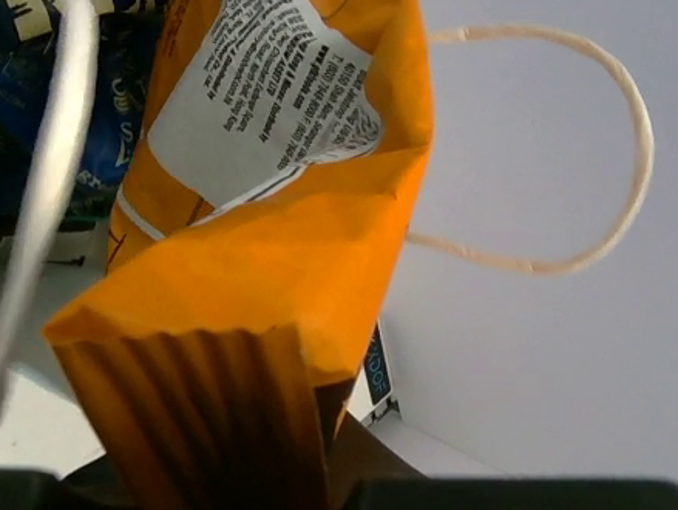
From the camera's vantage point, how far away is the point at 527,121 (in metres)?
0.459

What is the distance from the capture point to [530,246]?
508mm

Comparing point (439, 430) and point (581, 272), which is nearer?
point (581, 272)

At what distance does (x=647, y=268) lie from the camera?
447mm

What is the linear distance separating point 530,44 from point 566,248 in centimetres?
15.6

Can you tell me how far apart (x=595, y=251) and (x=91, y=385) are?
18.37 inches

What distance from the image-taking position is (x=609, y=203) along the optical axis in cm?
44.5

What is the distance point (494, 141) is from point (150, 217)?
1.218 ft

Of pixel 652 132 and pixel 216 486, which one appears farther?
pixel 652 132

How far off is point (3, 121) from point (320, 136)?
187mm

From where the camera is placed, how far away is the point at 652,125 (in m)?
0.402

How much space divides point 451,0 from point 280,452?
456 mm

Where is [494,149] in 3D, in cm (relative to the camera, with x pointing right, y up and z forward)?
(12.1, 8.2, 48.9)

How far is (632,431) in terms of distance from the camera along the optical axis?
0.524 meters

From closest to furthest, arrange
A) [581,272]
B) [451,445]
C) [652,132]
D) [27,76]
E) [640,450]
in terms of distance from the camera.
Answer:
[27,76] < [652,132] < [581,272] < [640,450] < [451,445]

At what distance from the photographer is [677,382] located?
0.474 m

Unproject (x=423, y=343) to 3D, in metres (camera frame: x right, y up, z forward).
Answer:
(0.091, -0.097, 0.661)

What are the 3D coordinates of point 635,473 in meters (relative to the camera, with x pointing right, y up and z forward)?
(0.017, -0.013, 0.036)

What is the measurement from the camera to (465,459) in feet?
2.271

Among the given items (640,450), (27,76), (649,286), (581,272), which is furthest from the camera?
(640,450)

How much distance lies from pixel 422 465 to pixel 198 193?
60.7 cm

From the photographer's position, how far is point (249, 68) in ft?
0.473

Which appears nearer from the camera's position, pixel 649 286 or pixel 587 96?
pixel 587 96
